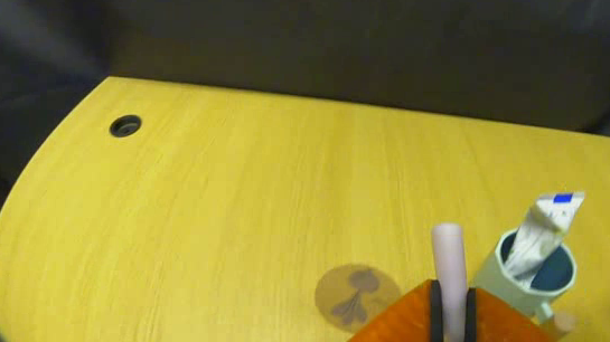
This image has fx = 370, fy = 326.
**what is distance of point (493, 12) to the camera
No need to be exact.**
Point (493, 12) sits about 41 cm away.

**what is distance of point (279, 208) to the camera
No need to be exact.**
Point (279, 208) sits about 42 cm away.

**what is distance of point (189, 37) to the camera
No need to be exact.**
Point (189, 37) sits about 52 cm away.

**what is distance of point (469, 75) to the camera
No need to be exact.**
Point (469, 75) sits about 50 cm away.

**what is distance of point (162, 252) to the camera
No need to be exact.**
Point (162, 252) sits about 36 cm away.

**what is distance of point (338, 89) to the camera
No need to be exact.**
Point (338, 89) sits about 57 cm away.

